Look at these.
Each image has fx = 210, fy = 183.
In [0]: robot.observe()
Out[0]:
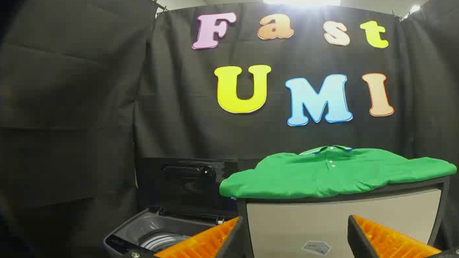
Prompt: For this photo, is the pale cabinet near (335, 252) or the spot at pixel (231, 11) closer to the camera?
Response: It's the pale cabinet near (335, 252).

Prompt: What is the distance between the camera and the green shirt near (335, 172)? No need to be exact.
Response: 35 centimetres.

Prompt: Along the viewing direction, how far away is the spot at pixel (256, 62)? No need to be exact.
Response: Depth: 122 centimetres.

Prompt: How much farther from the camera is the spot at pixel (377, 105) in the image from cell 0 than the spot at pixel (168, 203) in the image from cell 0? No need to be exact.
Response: 30 centimetres behind.

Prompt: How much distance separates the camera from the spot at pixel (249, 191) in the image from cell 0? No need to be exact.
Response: Depth: 32 centimetres.

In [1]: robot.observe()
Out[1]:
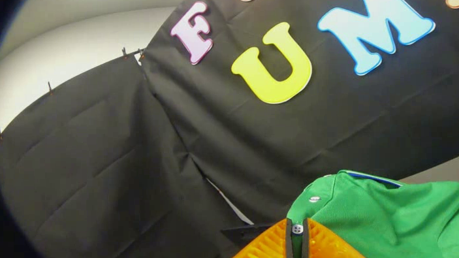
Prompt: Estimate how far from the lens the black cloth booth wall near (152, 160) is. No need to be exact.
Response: Around 101 centimetres.

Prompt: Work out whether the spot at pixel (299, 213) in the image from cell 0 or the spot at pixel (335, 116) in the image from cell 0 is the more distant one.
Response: It's the spot at pixel (335, 116) in the image from cell 0.

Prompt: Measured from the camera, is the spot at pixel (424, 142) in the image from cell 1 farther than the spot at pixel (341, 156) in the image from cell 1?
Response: Nope

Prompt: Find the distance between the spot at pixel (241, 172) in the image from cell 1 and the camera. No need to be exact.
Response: Approximately 98 centimetres.

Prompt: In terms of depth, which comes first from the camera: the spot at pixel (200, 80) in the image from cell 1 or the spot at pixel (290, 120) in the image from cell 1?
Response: I'd say the spot at pixel (290, 120) in the image from cell 1.

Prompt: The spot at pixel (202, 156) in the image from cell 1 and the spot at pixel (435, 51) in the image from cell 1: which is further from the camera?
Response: I'd go with the spot at pixel (202, 156) in the image from cell 1.

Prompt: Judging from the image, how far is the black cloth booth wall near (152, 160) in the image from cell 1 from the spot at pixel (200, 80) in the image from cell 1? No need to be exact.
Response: Roughly 50 centimetres in a straight line.

